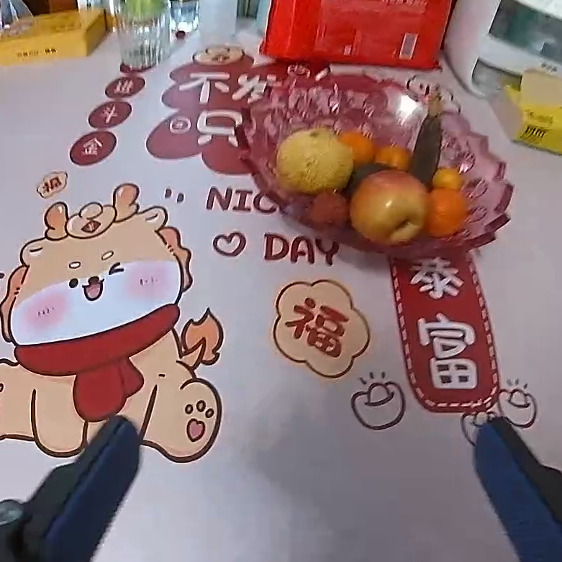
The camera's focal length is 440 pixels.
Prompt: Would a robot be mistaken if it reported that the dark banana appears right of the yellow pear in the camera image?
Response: no

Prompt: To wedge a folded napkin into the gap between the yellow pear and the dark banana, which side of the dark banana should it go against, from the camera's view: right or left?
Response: left

